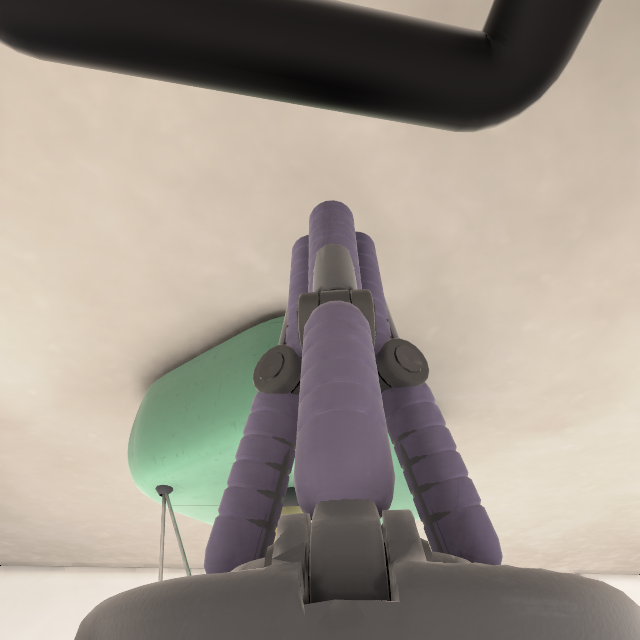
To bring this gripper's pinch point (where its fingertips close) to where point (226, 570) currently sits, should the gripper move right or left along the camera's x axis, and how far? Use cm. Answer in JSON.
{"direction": "left", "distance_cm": 2.3}

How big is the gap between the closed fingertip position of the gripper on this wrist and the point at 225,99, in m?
0.398

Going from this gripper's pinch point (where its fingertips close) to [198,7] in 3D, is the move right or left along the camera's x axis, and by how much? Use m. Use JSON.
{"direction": "left", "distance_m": 0.031}

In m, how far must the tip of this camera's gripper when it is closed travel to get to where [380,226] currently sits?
0.457

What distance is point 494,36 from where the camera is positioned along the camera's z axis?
10.2 centimetres

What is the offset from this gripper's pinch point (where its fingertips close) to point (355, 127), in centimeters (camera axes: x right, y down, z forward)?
(3.6, -19.8, 34.2)

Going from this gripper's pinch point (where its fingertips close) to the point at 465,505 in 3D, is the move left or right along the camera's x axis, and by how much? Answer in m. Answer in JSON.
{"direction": "right", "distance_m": 0.026}

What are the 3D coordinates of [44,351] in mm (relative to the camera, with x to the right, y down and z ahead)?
(-481, 55, 734)

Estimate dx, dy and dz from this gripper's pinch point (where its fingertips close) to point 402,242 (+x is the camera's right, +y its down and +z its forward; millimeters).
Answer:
(111, -89, 458)

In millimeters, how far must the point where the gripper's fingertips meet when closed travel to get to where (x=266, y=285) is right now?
516

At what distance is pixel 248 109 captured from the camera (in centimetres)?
45.7

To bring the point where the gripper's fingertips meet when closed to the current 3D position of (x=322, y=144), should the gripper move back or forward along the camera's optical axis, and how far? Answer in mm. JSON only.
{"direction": "forward", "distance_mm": 355}

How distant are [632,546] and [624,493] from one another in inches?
25.60

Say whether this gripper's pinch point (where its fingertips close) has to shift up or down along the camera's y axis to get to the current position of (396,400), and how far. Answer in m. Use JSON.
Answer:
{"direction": "down", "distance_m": 0.039}

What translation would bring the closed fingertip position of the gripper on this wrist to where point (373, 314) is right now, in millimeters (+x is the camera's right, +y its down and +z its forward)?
(7, 18, -44)

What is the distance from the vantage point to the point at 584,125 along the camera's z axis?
47.9 cm

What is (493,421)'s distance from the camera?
0.951 m

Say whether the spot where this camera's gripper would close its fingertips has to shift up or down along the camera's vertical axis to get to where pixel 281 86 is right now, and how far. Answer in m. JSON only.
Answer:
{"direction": "up", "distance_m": 0.038}

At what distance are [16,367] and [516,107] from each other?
90.0 cm

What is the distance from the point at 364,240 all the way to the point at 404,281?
0.523 meters
